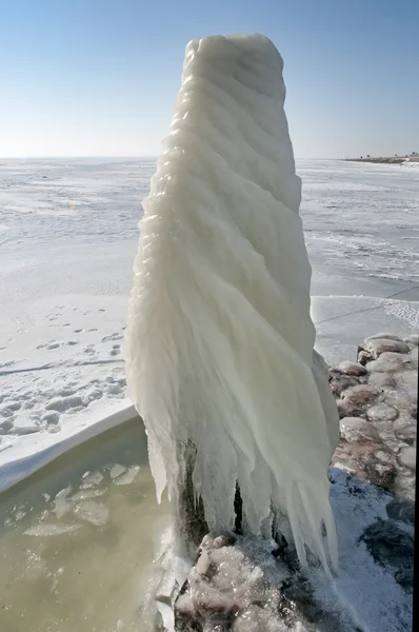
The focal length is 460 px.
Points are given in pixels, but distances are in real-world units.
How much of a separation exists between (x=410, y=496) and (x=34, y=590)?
2094 millimetres

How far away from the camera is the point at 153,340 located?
5.91ft

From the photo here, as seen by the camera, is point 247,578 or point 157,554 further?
point 157,554

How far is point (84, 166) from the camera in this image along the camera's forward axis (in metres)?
44.2

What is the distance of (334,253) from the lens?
9820 mm

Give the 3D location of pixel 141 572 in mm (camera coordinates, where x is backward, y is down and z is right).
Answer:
(-2564, 1420, -376)

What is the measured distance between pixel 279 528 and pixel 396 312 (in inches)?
195

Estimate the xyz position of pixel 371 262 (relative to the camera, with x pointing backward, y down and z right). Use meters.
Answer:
(-9.11, -1.05, 3.18)

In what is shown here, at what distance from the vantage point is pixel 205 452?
202cm

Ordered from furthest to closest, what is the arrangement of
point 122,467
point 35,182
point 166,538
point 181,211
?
point 35,182 > point 122,467 > point 166,538 > point 181,211

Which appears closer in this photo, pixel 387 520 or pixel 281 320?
pixel 281 320

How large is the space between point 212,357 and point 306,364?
0.41 m

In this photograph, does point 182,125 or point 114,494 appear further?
point 114,494

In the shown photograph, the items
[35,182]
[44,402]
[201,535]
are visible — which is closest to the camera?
[201,535]

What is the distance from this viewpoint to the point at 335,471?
110 inches

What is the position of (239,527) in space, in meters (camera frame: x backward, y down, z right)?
(-2.20, 1.00, 0.14)

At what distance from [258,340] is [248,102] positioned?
3.15 feet

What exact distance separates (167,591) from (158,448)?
0.84 m

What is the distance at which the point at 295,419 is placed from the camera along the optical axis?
191cm

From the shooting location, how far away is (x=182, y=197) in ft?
5.67

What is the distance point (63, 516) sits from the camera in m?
2.94

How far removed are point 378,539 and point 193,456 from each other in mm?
995

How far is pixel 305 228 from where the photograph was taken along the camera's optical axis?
40.9 ft
